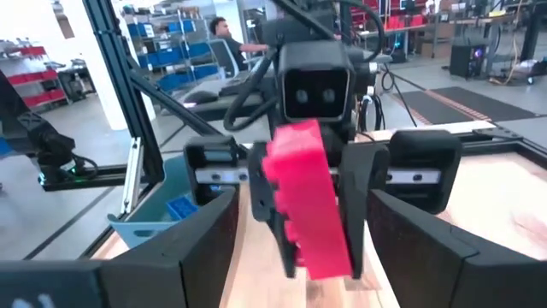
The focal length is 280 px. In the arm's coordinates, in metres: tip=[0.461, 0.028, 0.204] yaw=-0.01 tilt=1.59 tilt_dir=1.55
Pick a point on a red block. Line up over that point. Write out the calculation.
Red block: pixel (295, 166)
Where the gripper would land: (303, 202)
Error right in the image ≈ -0.002 m
Error up in the image ≈ -0.003 m
Image right, in the arm's axes = (cos(yaw), sin(yaw)) = (cos(-0.01), sin(-0.01)) = (1.000, -0.010)
Image up, in the arm's axes = (-sin(yaw), cos(yaw)) = (0.010, 1.000)
Move = error right · image right + error up · image up = -0.002 · (1.000, -0.010) + (-0.003) · (0.010, 1.000) = (-0.002, -0.003) m
New position = tip + move = (0.461, 0.028) + (-0.002, -0.003) = (0.459, 0.025) m
Distance to move = √((-0.002)² + (-0.003)²) = 0.004 m
Lined up before the move (within 0.02 m)? 0.004 < 0.02, so yes
